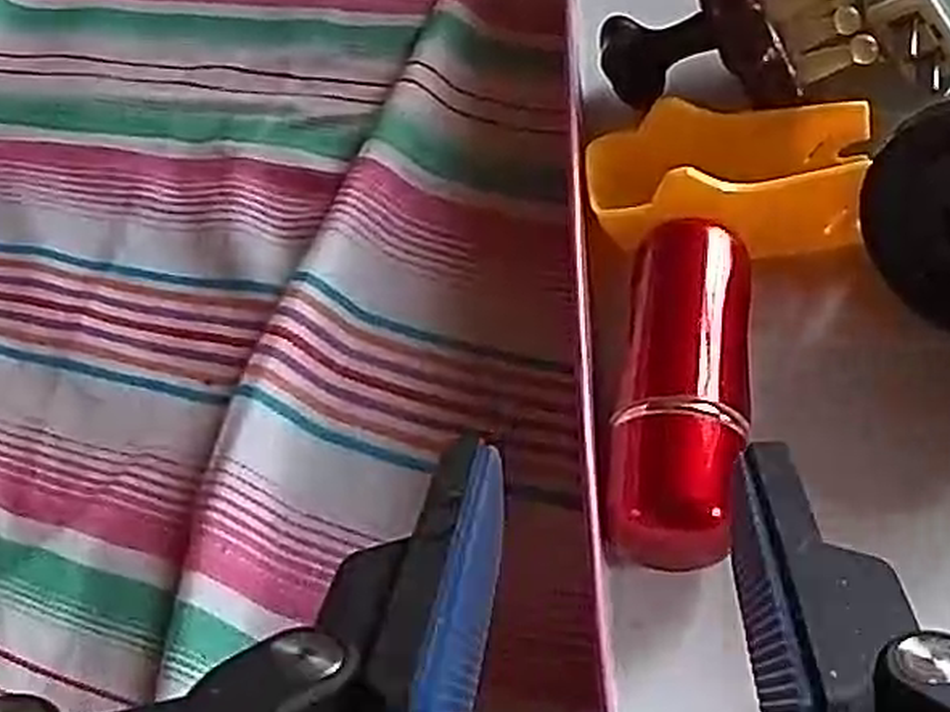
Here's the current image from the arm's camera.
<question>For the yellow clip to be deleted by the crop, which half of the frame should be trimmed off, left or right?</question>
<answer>right</answer>
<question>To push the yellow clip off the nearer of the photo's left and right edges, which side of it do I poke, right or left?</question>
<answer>left</answer>
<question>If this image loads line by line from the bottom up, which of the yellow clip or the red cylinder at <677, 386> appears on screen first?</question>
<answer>the red cylinder</answer>
